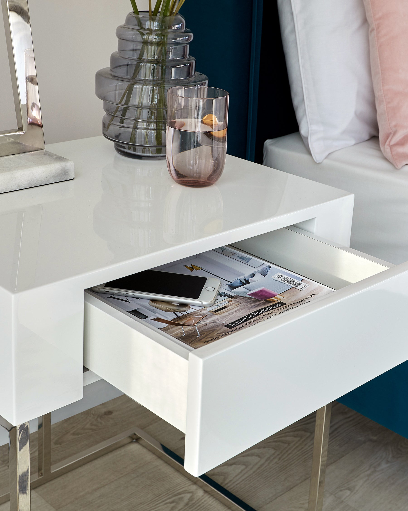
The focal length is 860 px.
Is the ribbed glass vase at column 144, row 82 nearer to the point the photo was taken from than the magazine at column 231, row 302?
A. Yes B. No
B
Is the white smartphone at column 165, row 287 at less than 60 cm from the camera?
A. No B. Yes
A
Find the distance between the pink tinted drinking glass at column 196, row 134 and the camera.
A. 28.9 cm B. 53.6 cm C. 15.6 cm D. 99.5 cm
D
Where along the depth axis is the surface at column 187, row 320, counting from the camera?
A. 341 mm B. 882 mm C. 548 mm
B
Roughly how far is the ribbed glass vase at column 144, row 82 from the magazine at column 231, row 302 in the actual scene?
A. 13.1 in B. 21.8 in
A
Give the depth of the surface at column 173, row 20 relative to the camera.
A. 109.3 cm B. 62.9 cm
A
